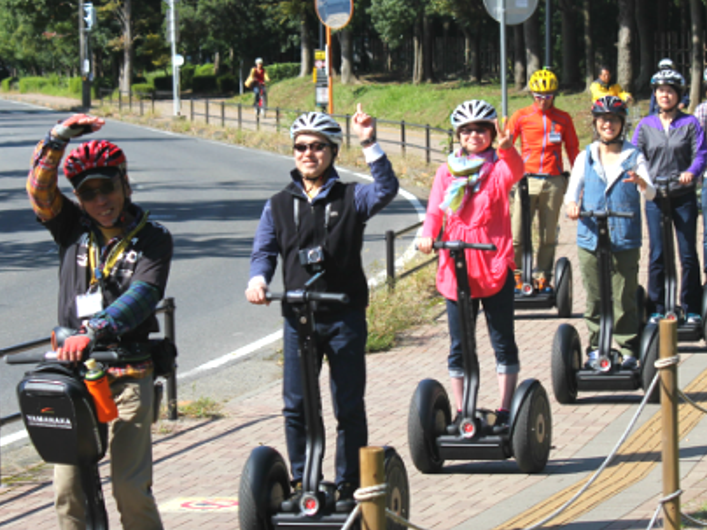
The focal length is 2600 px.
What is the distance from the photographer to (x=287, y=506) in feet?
37.9

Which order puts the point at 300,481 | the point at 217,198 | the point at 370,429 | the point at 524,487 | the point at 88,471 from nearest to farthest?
1. the point at 88,471
2. the point at 300,481
3. the point at 524,487
4. the point at 370,429
5. the point at 217,198

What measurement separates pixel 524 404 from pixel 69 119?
4899 mm

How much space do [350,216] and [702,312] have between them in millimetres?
8973

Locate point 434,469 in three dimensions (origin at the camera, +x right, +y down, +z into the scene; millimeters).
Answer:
(455, 1145, 14557)

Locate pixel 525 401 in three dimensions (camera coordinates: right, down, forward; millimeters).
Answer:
(927, 734, 13997)

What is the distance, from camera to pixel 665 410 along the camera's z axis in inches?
393

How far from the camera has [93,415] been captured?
8.83 metres

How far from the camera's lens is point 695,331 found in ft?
66.0

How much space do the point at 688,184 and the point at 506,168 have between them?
497 centimetres

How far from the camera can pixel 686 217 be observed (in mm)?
20145

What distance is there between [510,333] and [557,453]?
1024mm

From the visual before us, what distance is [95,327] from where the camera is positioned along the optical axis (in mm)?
8935

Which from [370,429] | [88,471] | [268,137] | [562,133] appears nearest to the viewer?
[88,471]

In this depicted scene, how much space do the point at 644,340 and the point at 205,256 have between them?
1717cm

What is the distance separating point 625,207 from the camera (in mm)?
17382

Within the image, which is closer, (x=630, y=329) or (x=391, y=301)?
(x=630, y=329)

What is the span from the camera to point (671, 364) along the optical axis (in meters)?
10.0

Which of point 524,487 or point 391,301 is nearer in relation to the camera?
point 524,487

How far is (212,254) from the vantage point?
34163 millimetres

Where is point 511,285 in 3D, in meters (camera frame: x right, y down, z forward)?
(0.90, 0.12, 14.76)

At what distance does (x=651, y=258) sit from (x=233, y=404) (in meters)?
3.45
